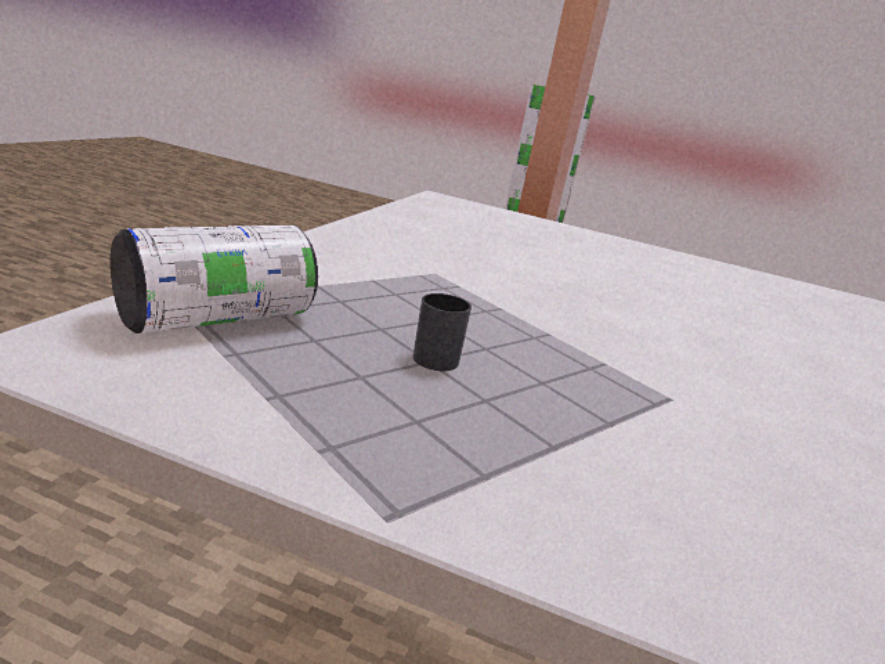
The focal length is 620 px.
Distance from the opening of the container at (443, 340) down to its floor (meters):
0.04
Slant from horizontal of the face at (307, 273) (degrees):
73
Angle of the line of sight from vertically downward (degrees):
67
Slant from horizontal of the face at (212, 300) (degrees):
82
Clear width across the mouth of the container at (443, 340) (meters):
0.03
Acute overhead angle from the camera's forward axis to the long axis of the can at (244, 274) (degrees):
46
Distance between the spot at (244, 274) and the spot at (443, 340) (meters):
0.14
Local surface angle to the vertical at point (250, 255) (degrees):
43
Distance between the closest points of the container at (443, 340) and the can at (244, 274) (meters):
0.08
